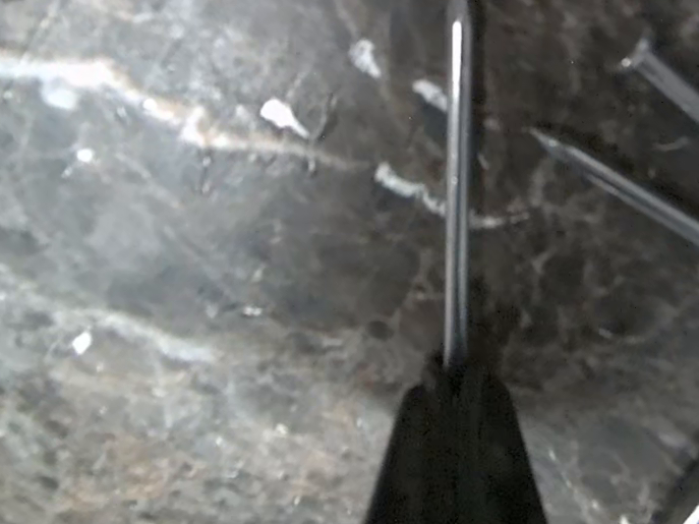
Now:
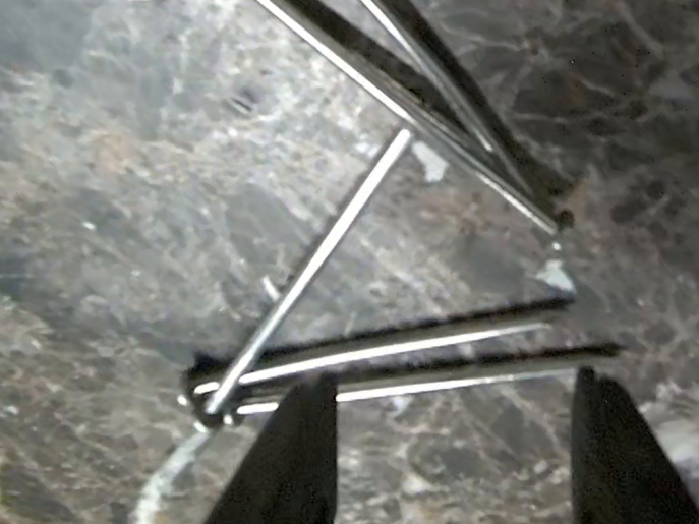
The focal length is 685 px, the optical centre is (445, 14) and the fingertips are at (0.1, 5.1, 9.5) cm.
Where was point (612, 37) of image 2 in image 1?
out of view
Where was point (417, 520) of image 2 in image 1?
out of view
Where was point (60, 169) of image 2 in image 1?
[369, 433]
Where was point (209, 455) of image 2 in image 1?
out of view
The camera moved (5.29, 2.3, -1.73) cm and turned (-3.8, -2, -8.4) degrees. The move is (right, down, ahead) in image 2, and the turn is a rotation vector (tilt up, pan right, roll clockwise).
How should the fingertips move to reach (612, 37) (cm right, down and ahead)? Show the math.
Match in image 1: out of view, so can't triangulate
Depth ≈ 10.0 cm
Right of the camera = (x − centre x) × depth / focal length = (612 − 445) × 10.0 / 685 = 2.4 cm
Down from the camera = (y − centre y) × depth / focal length = (37 − 14) × 10.0 / 685 = 0.3 cm
From the fingertips = (right, down, depth) − fingertips = (2.4, 0.3, 10.0) − (0.1, 5.1, 9.5) = (2.3, -4.8, 0.5) cm
Between the fingers? no
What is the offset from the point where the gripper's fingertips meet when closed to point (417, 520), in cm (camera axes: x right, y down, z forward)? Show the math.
Match in image 1: out of view, so can't triangulate
Depth ≈ 14.1 cm
Right of the camera ≈ -0.6 cm
Down from the camera ≈ 9.7 cm
From the fingertips = (right, down, depth) − fingertips = (-0.6, 9.7, 14.1) − (0.1, 5.1, 9.5) = (-0.7, 4.6, 4.6) cm
Between the fingers? no
